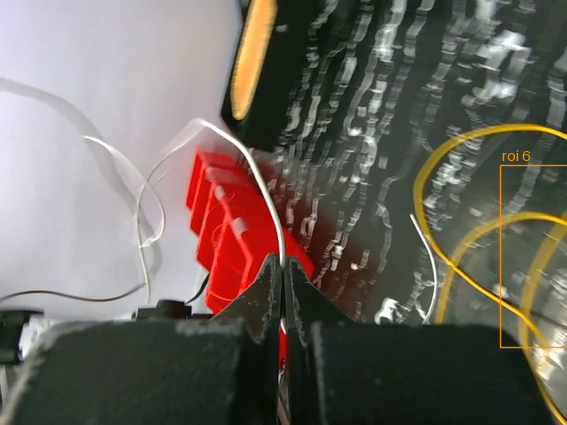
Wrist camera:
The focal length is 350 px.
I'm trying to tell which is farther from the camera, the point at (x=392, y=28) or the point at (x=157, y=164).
The point at (x=157, y=164)
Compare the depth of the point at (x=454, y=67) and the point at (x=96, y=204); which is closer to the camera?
The point at (x=454, y=67)
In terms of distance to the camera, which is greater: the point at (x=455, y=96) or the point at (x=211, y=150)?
The point at (x=211, y=150)
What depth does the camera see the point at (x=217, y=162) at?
657 millimetres
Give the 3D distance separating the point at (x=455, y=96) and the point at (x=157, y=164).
645 millimetres
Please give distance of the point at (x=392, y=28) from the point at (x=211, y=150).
525 millimetres
